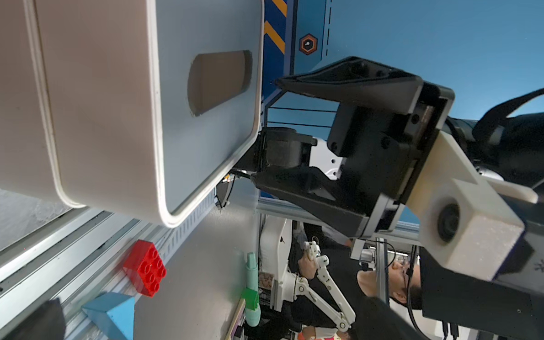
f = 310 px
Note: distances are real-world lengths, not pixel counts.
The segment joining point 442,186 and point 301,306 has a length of one hundred fifty-six centimetres.
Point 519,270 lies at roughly fifteen centimetres from the camera.
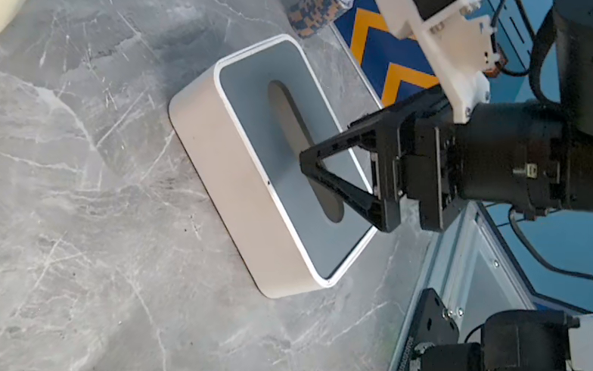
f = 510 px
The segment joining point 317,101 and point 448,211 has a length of seventeen centimetres.
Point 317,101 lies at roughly forty-five centimetres from the camera.
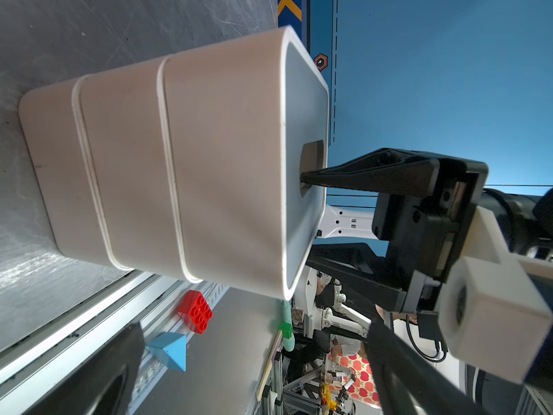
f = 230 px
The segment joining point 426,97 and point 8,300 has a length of eighty-five centimetres.
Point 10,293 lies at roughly fourteen centimetres from the camera.
